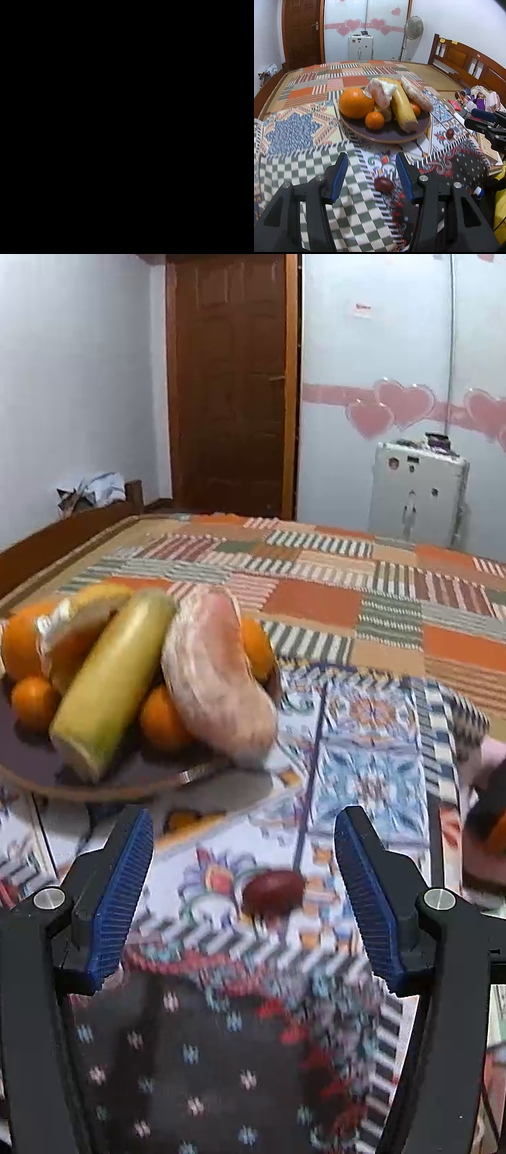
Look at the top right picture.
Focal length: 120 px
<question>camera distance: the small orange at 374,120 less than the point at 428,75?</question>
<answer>yes</answer>
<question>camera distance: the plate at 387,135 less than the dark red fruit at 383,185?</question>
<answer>no</answer>
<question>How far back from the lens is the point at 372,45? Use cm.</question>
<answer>around 143.4 centimeters</answer>
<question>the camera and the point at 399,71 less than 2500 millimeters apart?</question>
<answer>yes</answer>
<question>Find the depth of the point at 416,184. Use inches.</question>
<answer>around 2.9 inches</answer>
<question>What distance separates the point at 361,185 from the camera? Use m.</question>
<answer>around 0.152 meters</answer>
